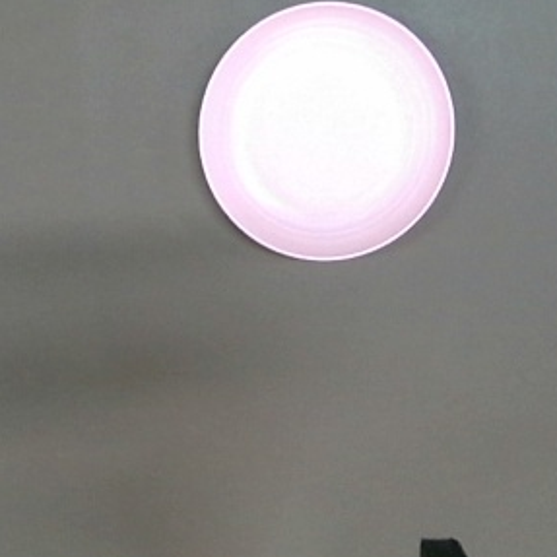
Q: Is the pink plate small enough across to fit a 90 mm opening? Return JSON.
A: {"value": false}
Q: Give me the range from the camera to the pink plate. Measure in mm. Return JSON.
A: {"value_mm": 591}
